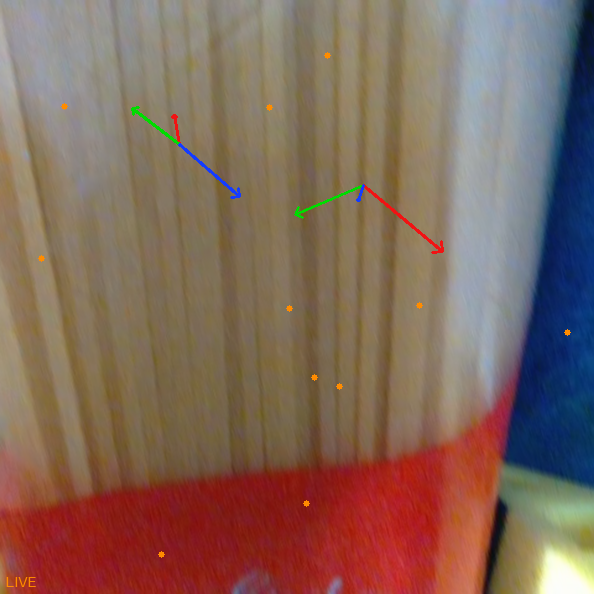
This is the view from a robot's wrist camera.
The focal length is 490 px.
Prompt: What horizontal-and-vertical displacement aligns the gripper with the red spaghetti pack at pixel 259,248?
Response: left 0.1 inches and up 2.1 inches

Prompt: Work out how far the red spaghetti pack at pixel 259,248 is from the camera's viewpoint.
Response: 2.0 inches

